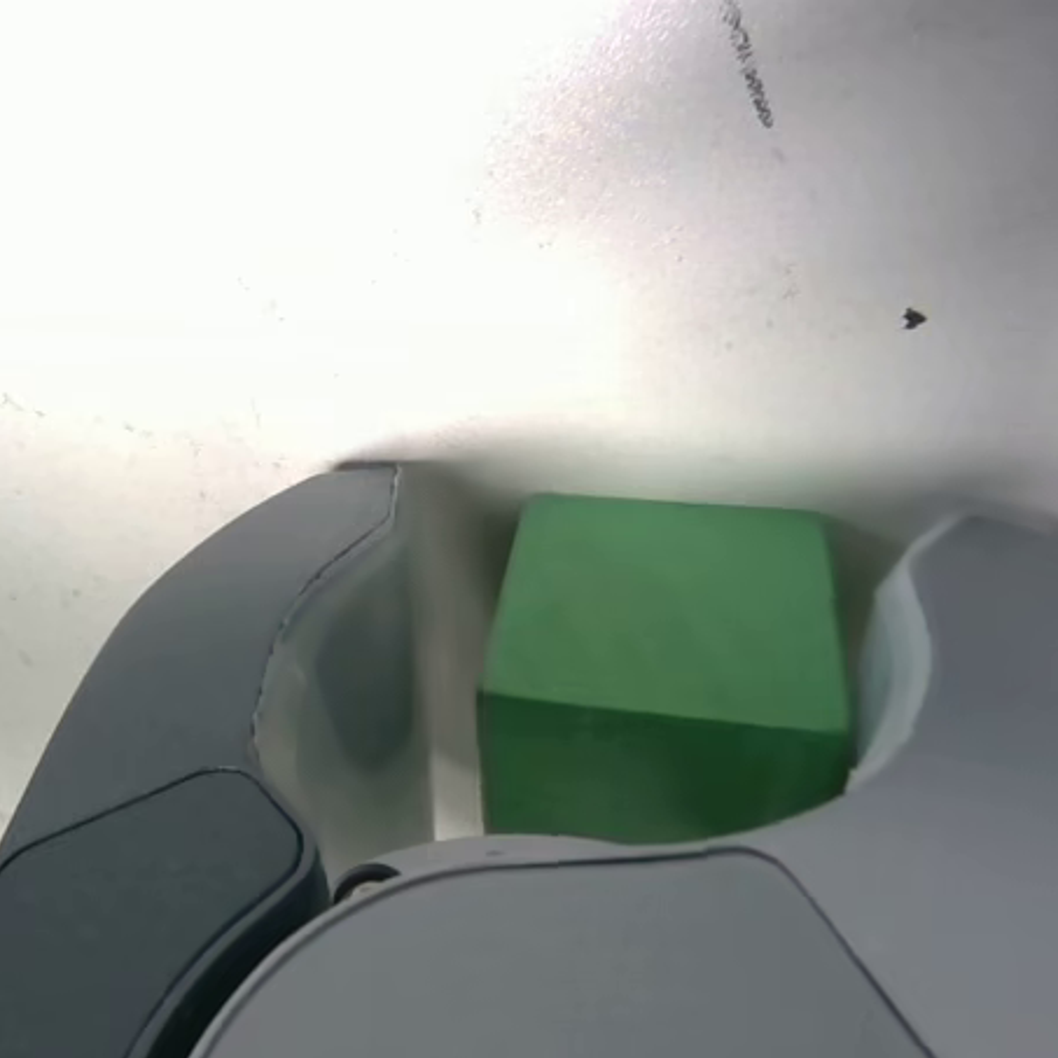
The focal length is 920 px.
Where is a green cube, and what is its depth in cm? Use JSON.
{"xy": [664, 629], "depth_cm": 10.5}
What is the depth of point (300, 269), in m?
0.119
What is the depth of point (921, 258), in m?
0.099
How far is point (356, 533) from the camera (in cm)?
10.5
